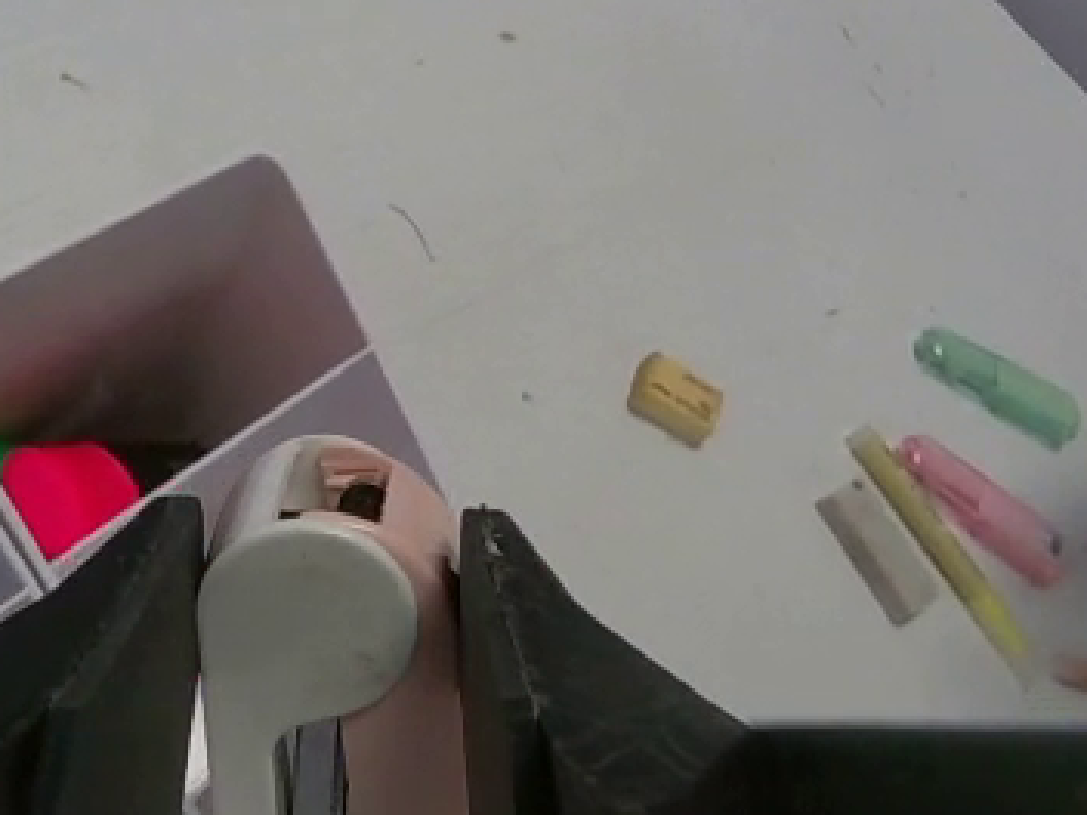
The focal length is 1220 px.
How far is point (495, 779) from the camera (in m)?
0.094
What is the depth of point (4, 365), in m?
0.261
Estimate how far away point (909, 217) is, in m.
0.600
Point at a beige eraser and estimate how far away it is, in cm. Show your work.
Position in the image: (668, 393)
Edges: (633, 374), (716, 422)
Size in the image = sqrt((716 - 633)^2 + (422 - 374)^2) = 96 px
Real size ≈ 3.6 cm
Depth = focal length * real size / size in the image = 1220 * 3.6 / 96 = 45.8 cm
